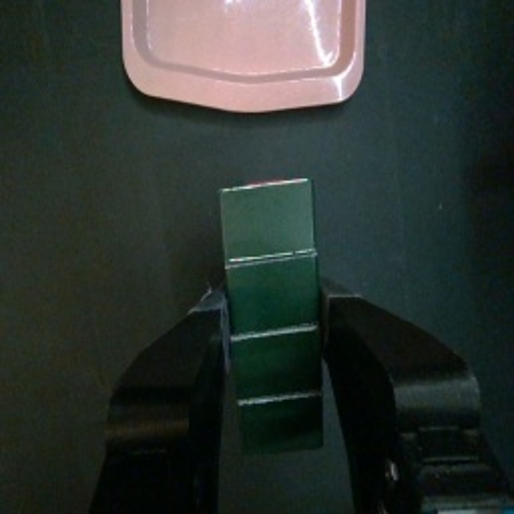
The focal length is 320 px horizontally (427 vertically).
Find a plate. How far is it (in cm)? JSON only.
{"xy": [245, 51], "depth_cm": 19.9}
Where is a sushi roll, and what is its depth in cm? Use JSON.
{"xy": [268, 223], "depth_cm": 10.7}
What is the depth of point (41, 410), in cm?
19.2
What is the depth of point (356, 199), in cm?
20.9
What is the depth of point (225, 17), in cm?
19.7
